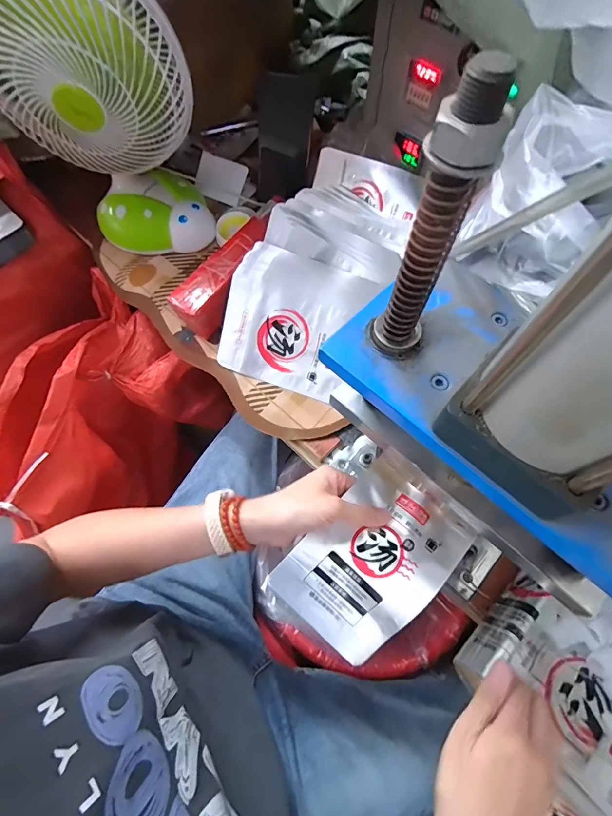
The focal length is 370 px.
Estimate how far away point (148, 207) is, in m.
0.535
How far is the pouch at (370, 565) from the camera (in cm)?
35.2
